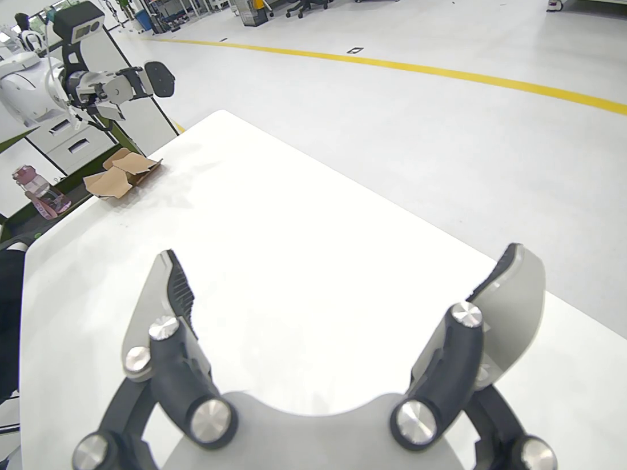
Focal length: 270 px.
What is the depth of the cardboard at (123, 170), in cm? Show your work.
Real size ≈ 12.5 cm
Opposite edges: (95, 195), (141, 155)
Size in pixels = √((141 − 95)² + (195 − 155)²) = 61 px
Depth = focal length × real size / size in pixels = 270 × 12.5 / 61 = 55.3 cm
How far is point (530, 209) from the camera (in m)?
1.02
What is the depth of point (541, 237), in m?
0.94
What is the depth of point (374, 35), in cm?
240.8
